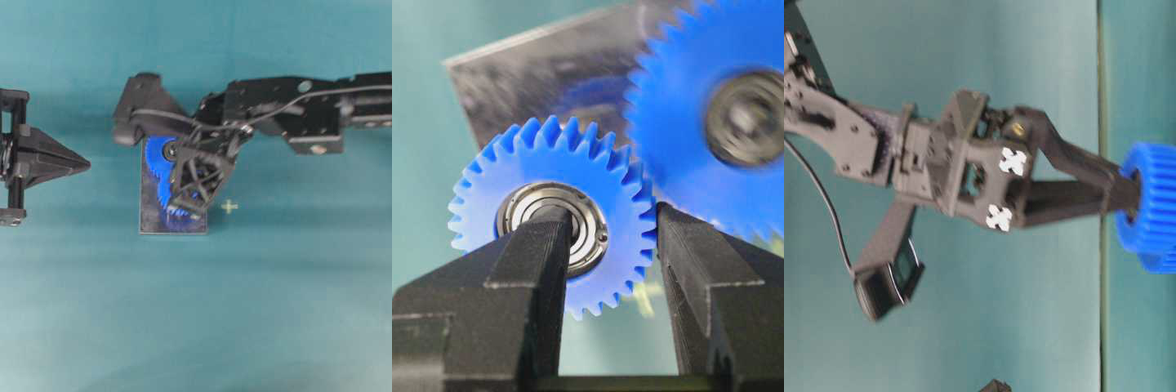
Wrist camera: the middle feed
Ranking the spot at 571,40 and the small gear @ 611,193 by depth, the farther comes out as the spot at 571,40.
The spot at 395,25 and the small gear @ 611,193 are 14.4cm apart.
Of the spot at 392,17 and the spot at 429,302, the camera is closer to the spot at 429,302.
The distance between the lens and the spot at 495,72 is 22.0cm.
